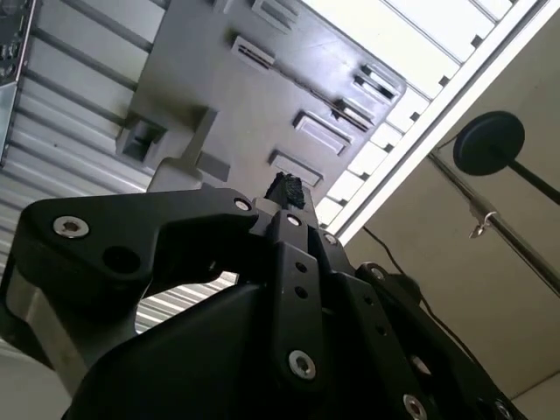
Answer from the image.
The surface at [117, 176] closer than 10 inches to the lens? No.
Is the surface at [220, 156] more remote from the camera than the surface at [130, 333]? Yes.
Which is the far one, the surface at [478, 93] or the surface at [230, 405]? surface at [478, 93]
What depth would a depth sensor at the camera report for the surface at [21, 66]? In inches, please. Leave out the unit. 11.9
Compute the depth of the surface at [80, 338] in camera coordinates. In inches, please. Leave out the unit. 2.4
